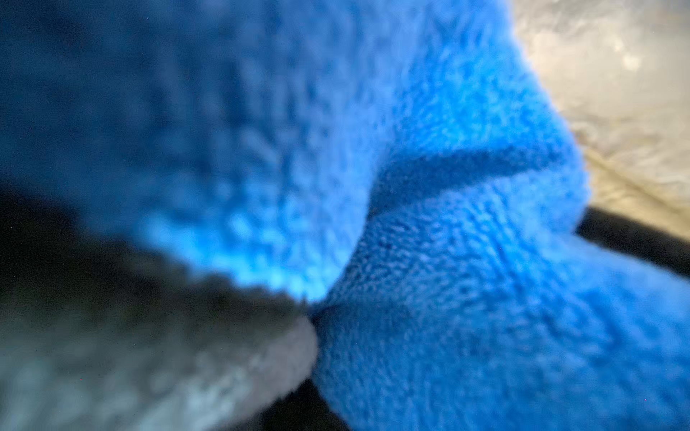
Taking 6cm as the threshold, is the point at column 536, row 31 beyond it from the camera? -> yes
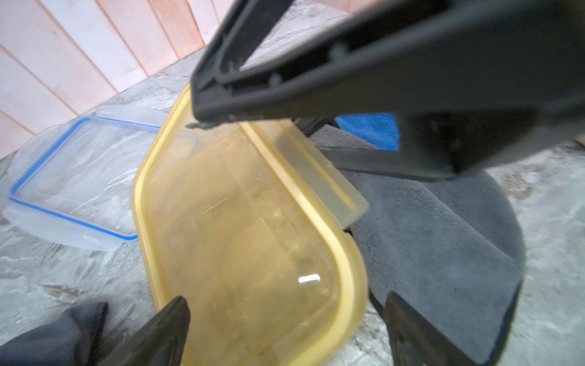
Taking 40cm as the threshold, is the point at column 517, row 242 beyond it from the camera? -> no
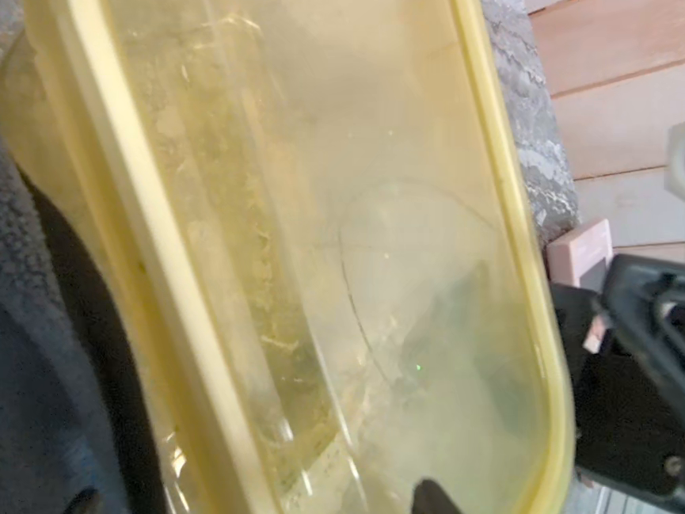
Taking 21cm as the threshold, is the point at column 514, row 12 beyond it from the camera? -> yes
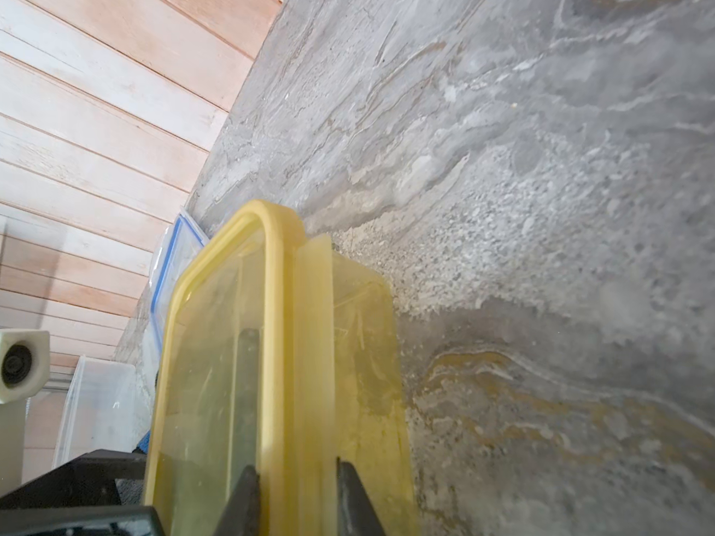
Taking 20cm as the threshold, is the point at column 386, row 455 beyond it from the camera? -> no
